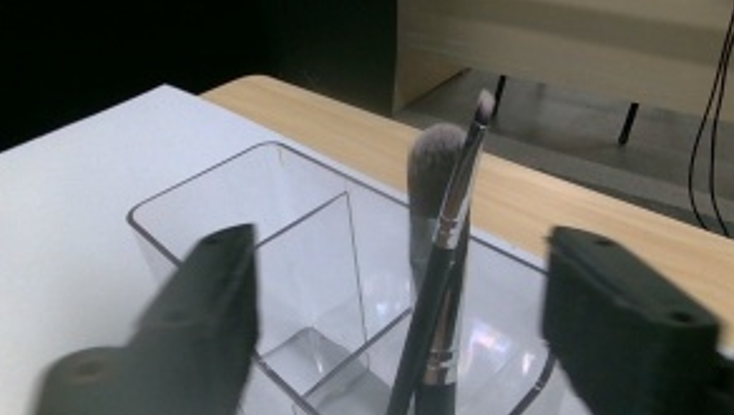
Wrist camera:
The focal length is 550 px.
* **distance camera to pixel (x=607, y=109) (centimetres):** 179.9
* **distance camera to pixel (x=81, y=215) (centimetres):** 35.7
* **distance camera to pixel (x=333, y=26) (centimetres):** 113.9
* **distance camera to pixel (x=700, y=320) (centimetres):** 6.6
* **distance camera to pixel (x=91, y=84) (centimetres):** 78.1
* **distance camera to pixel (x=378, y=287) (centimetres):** 19.2
